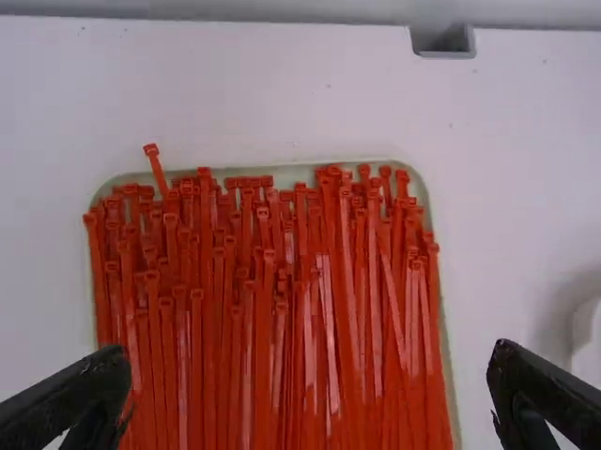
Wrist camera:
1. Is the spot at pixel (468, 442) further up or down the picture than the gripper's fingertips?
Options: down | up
down
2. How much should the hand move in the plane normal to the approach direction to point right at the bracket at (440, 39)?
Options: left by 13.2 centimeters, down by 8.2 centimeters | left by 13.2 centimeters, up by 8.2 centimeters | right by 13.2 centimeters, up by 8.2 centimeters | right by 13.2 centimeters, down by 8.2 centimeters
right by 13.2 centimeters, up by 8.2 centimeters
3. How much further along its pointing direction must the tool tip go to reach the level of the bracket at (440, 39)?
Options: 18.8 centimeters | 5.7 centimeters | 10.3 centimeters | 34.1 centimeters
34.1 centimeters
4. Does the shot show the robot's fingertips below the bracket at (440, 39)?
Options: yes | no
yes
